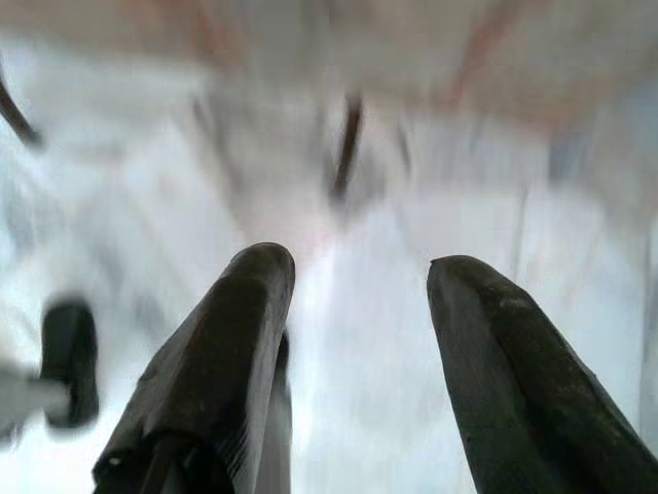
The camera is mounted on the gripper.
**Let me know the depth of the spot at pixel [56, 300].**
About 590 millimetres

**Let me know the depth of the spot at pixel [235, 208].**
About 623 millimetres

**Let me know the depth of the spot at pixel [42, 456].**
About 578 millimetres

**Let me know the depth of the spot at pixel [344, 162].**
About 633 millimetres

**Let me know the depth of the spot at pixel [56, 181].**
About 599 millimetres

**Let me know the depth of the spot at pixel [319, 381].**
About 629 millimetres

